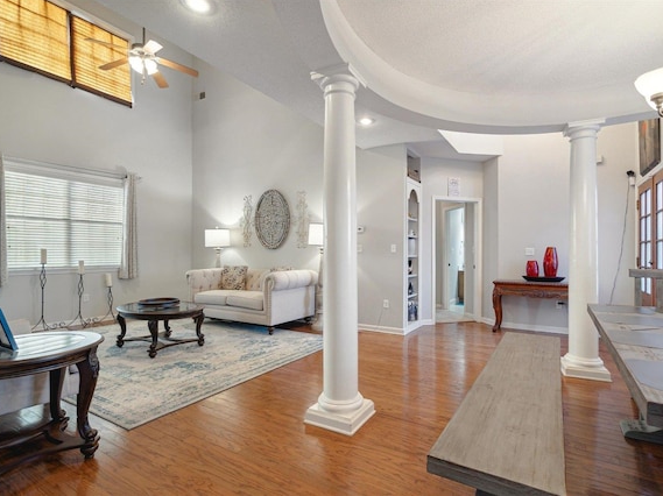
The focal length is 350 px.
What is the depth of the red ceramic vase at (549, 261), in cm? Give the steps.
Edges: (550, 246), (550, 277)
True span ≈ 40.7 cm
Apparent span = 277 - 246 = 31 px
Depth = focal length * true span / apparent span = 350 * 40.7 / 31 = 459.5 cm
